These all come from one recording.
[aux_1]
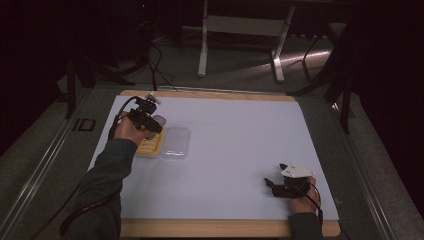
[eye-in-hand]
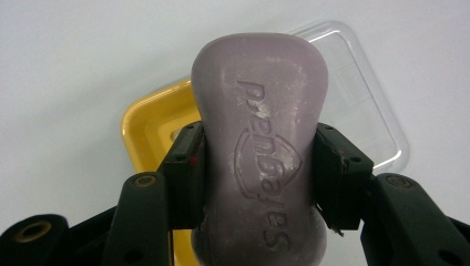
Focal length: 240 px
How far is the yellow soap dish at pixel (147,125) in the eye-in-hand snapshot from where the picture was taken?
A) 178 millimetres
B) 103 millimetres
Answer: A)
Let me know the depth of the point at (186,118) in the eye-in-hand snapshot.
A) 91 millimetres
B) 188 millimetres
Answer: B)
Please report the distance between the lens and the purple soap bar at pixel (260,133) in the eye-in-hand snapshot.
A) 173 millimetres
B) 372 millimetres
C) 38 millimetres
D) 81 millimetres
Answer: D)
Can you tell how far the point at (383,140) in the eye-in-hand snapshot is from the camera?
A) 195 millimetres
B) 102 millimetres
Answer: A)
